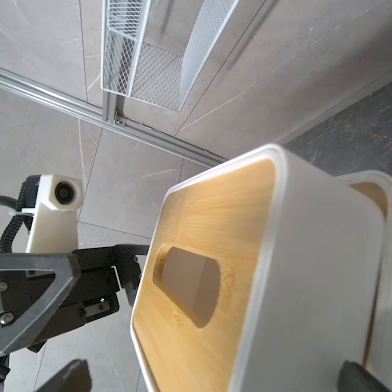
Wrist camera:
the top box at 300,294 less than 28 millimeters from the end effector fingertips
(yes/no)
No
